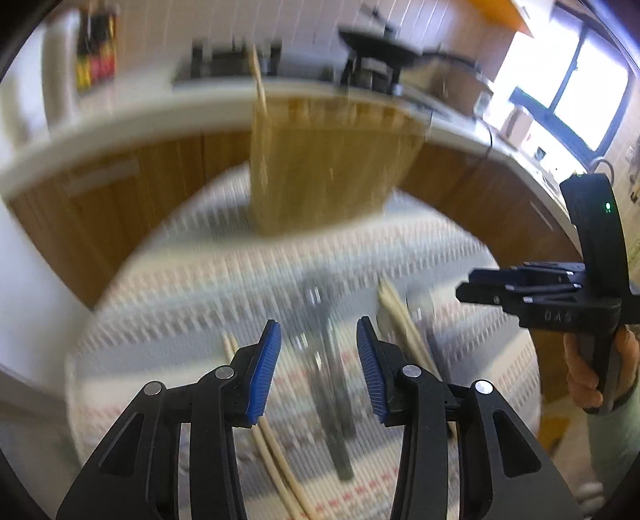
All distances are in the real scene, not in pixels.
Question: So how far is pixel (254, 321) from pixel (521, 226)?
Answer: The distance is about 41.6 inches.

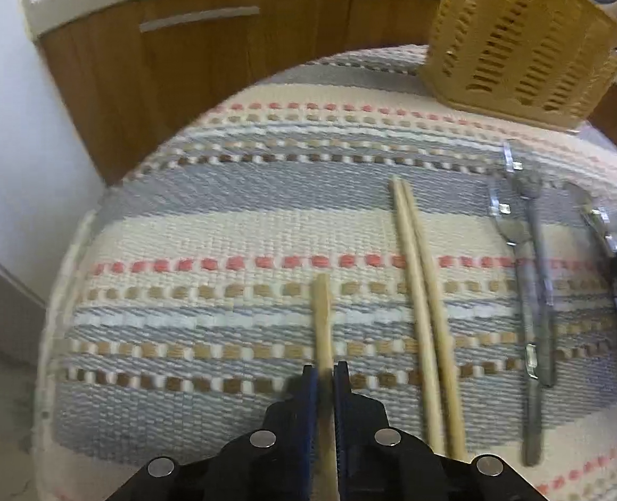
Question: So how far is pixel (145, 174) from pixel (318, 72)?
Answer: The distance is about 6.2 inches.

